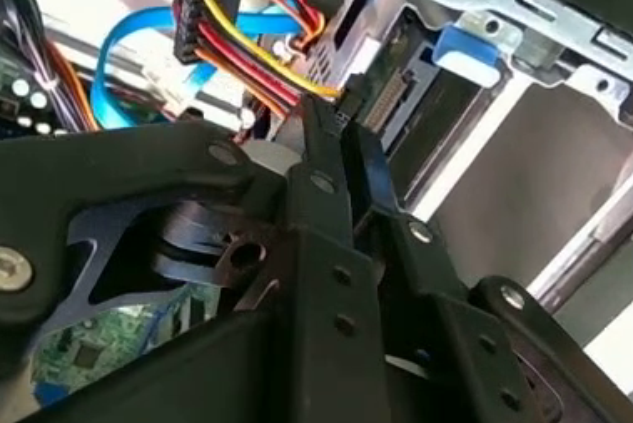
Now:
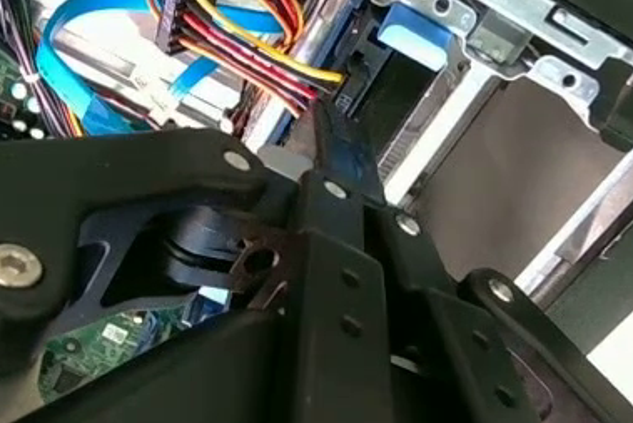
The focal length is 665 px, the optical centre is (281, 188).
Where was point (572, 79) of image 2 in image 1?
[605, 83]
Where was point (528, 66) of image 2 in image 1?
[565, 72]
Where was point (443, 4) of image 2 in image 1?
[493, 25]
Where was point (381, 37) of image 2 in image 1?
[435, 59]
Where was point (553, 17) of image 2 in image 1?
[598, 38]
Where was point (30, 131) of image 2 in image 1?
[36, 126]
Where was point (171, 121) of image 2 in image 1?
[192, 111]
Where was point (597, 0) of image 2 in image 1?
out of view
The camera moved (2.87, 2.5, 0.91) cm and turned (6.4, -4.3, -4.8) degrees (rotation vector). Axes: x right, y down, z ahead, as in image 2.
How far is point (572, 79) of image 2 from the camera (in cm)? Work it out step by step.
In image 1: (605, 83)
Lens distortion: small
With the camera's turn undone = (605, 83) rotated by (-6.4, 4.3, 4.8) degrees = (671, 186)
Parallax in y = 186 - 79 = 107 px
Pixels from centre = 186 - 188 = -2 px
Depth = (focal length × move down - pixels from centre × move ahead) / parallax = (665 × 2.5 - (-2) × 0.91) / 107 = (1662.5 - (-1.82)) / 107 = 1664.32 / 107 = 15.6 cm
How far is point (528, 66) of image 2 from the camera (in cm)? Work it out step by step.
In image 1: (565, 72)
Lens distortion: small
With the camera's turn undone = (565, 72) rotated by (-6.4, 4.3, 4.8) degrees = (628, 171)
Parallax in y = 171 - 66 = 105 px
Pixels from centre = 171 - 188 = -17 px
Depth = (focal length × move down - pixels from centre × move ahead) / parallax = (665 × 2.5 - (-17) × 0.91) / 105 = (1662.5 - (-15.47)) / 105 = 1677.97 / 105 = 16.0 cm
